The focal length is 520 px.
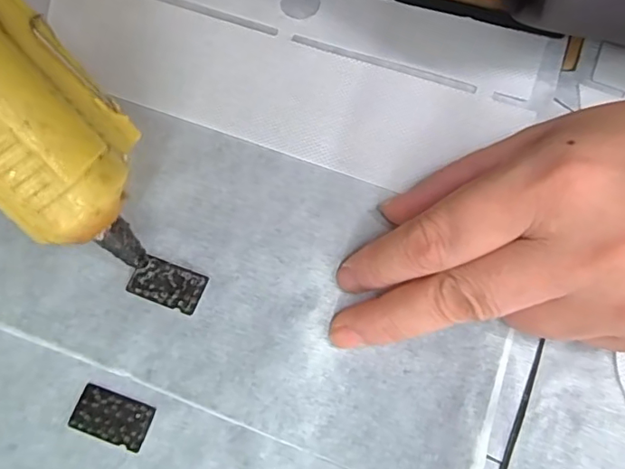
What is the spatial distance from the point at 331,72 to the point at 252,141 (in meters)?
0.046

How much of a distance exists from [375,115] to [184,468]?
0.154m

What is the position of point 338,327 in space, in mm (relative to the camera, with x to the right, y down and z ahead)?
(10, 34, 187)

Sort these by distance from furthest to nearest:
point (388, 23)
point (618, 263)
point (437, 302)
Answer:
point (388, 23), point (437, 302), point (618, 263)

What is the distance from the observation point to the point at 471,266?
0.518ft

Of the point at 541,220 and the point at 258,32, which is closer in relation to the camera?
the point at 541,220

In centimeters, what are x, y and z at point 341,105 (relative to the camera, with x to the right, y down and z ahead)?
(1.3, -5.5, 21.8)

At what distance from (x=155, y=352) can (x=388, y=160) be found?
11.8 centimetres

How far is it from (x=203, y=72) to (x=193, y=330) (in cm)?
11.1

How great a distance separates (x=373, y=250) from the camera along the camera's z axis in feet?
0.584

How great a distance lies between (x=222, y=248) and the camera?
204mm

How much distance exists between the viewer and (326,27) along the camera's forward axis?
0.757ft

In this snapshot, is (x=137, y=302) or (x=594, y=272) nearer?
(x=594, y=272)

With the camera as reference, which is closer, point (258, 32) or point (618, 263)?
point (618, 263)

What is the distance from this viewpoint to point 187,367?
19.5 centimetres

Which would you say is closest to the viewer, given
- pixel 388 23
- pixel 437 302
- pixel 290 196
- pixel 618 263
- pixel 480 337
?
pixel 618 263

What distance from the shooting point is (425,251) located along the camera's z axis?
0.528 feet

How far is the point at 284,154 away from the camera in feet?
0.704

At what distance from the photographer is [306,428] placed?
7.33 inches

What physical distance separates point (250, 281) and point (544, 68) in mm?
152

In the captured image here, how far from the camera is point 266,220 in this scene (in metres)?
0.207

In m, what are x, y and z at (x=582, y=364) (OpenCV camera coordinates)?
(0.097, 0.047, 0.181)

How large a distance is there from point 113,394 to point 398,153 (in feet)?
0.471
